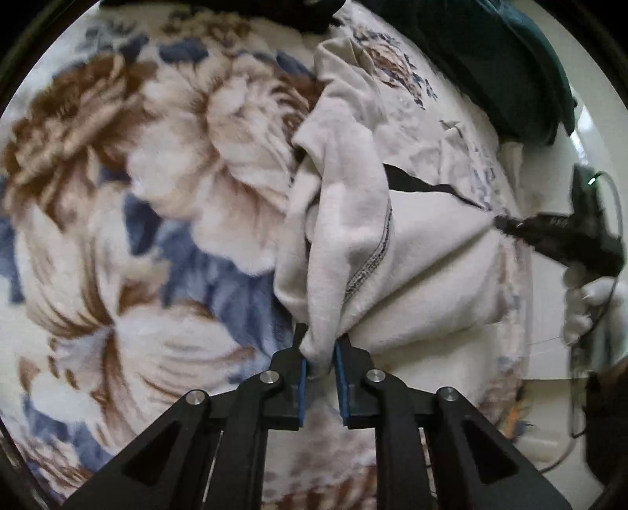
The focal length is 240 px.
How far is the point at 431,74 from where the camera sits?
0.32m

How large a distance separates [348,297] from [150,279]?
98 mm

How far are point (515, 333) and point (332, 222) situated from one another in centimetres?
55.7

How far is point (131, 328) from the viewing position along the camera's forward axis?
0.298 feet

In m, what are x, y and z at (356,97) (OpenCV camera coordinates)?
(0.033, -0.138, 0.161)

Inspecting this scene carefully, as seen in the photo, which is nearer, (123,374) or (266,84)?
(123,374)

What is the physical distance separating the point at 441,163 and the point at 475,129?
30.4 cm

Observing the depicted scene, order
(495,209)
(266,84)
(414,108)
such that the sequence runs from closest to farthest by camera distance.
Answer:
(266,84) < (414,108) < (495,209)

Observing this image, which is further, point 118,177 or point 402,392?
point 118,177

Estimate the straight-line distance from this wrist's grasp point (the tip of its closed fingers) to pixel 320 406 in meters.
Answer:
0.06

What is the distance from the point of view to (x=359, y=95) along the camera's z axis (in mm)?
162

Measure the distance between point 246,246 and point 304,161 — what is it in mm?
73

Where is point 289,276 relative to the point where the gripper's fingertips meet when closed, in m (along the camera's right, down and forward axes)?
(-0.014, -0.029, 0.003)

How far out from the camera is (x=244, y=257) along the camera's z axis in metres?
0.13

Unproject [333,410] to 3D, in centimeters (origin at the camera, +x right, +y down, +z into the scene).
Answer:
(1.2, 9.8, 14.5)

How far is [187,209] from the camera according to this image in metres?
0.11

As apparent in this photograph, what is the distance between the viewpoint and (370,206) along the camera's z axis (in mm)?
111

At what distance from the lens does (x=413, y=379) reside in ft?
0.63

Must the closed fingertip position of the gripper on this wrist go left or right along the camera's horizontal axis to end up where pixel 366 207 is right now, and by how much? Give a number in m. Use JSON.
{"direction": "right", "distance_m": 0.024}

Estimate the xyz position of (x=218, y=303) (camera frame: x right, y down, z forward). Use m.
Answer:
(-0.050, 0.019, 0.117)

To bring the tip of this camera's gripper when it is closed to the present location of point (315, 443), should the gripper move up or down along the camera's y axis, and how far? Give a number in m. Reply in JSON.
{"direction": "down", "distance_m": 0.086}

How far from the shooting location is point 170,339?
10.1 cm

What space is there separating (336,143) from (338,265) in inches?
2.97

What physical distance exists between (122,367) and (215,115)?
0.527 ft

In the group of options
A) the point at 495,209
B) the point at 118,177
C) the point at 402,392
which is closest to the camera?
the point at 402,392

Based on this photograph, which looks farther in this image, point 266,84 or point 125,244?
point 266,84

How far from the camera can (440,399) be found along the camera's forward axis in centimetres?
6.3
